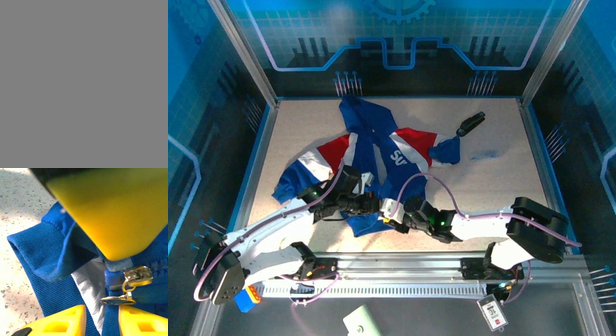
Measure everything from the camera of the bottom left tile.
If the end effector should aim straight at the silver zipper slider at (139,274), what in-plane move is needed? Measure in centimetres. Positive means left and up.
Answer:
[-1.5, +3.9]
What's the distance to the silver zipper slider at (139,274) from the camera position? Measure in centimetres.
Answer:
6.1
